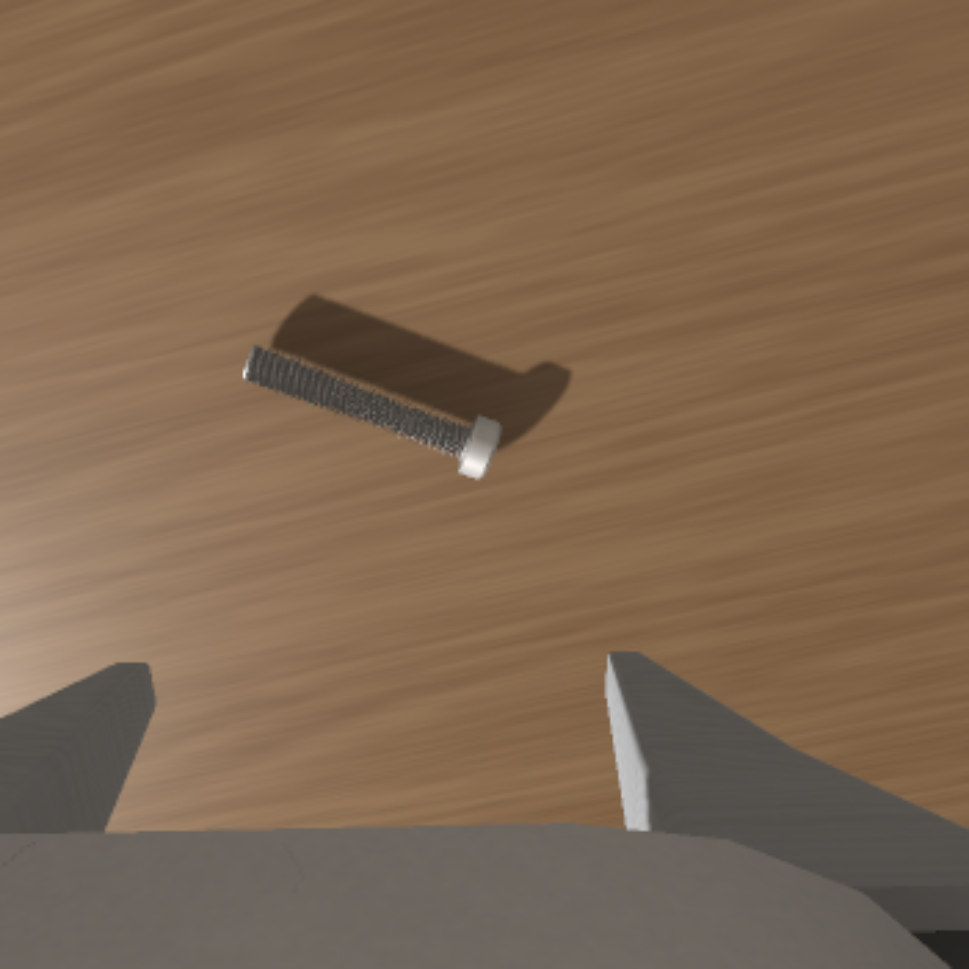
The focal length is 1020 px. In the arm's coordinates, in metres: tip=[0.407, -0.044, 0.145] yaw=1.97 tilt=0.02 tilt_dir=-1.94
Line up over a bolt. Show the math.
Bolt: at (376, 407)
Going straight down, the gripper lands at: (433, 444)
Error right in the picture ≈ -0.010 m
Error up in the picture ≈ 0.009 m
Picture right, in the arm's axes = (cos(yaw), sin(yaw)) = (cos(1.97), sin(1.97)) = (-0.389, 0.921)
Picture up, in the arm's axes = (-sin(yaw), cos(yaw)) = (-0.921, -0.389)
Move = error right * picture right + error up * picture up = -0.010 * (-0.389, 0.921) + 0.009 * (-0.921, -0.389) = (-0.004, -0.013) m
Goal = tip + move = (0.407, -0.044) + (-0.004, -0.013) = (0.403, -0.057) m
Distance to move = sqrt((-0.004)^2 + (-0.013)^2) = 0.014 m
Lined up before moving (within 0.02 m)? 0.014 < 0.02, so yes
